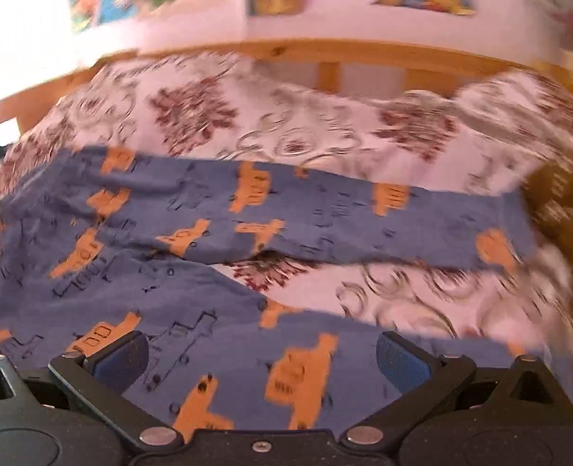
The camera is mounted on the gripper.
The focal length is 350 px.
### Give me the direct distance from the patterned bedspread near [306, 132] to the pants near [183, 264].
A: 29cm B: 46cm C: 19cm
A

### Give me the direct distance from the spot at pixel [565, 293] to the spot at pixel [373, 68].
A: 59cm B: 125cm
A

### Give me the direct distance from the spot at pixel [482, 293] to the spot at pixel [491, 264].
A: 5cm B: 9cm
A

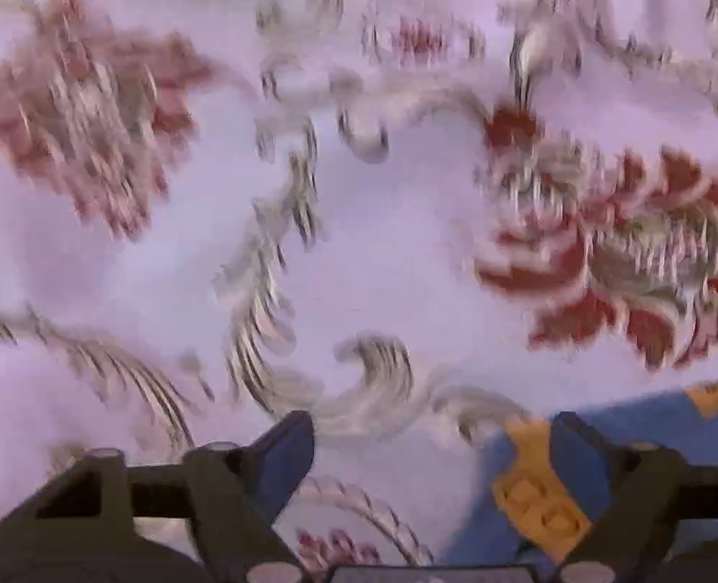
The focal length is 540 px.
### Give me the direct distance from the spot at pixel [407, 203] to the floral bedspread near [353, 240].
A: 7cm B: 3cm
B

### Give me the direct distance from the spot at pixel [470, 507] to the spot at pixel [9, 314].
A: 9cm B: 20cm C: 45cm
B

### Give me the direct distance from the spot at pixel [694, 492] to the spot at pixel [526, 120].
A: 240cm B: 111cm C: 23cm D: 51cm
C

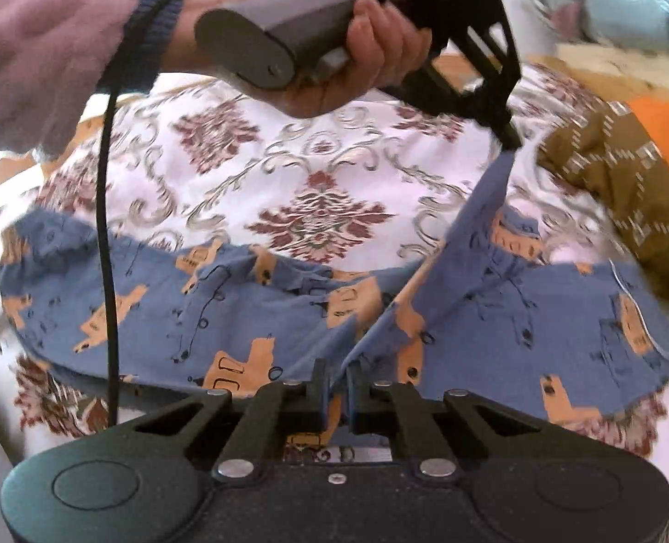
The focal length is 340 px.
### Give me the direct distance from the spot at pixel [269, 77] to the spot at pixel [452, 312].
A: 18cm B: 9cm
A

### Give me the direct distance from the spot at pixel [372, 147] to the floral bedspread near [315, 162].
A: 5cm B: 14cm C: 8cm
C

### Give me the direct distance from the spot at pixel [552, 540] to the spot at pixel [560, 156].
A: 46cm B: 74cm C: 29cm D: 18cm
A

